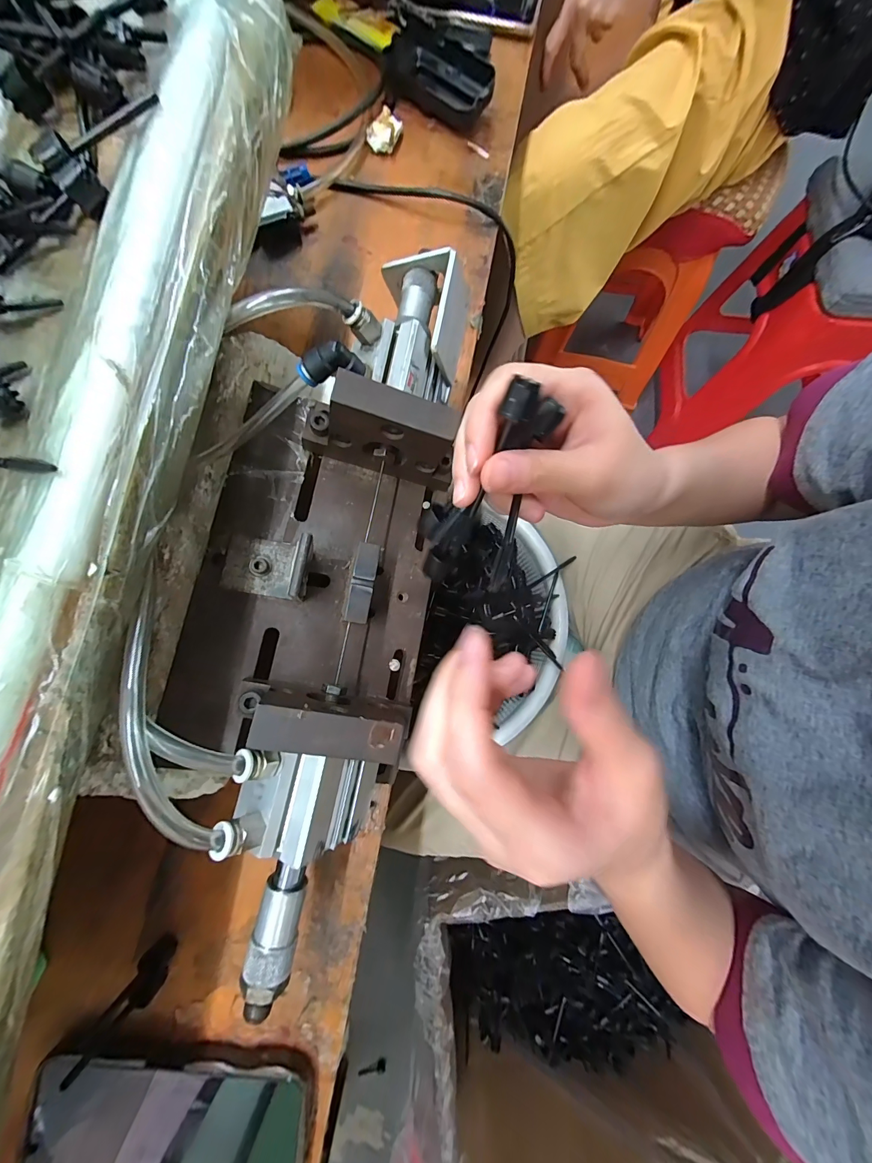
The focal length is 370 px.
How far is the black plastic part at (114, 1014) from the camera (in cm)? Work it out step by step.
Endpoints: (174, 935), (63, 1091)
Physical size ≈ 11.6 cm
Size in pixels = √((174 - 63)² + (1091 - 935)²) = 191 px
Distance = focal length · physical size / size in pixels = 370 · 11.6 / 191 = 22.5 cm
